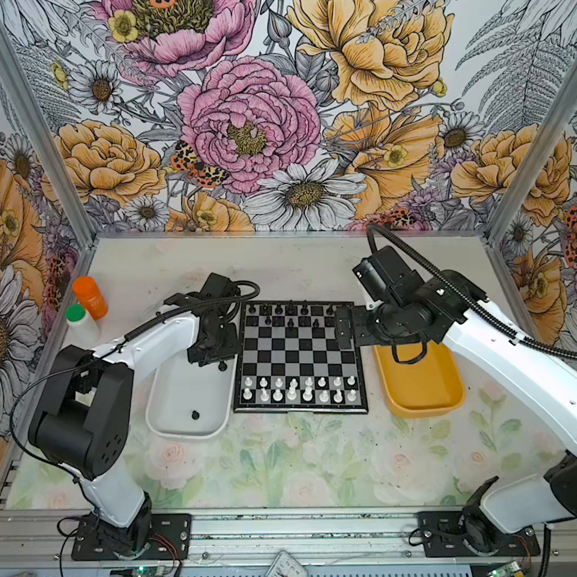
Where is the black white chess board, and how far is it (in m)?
(290, 356), 0.972 m
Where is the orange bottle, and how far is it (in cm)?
(89, 293), 100.2 cm
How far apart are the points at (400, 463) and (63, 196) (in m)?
1.041
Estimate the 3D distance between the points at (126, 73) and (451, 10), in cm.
68.5
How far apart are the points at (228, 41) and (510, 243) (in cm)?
92.6
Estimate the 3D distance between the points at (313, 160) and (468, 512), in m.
0.819
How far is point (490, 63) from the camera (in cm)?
92.8
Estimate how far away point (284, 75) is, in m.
0.941
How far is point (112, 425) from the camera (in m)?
0.476
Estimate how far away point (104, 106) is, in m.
0.989
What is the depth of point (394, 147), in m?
1.080
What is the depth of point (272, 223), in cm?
127.4
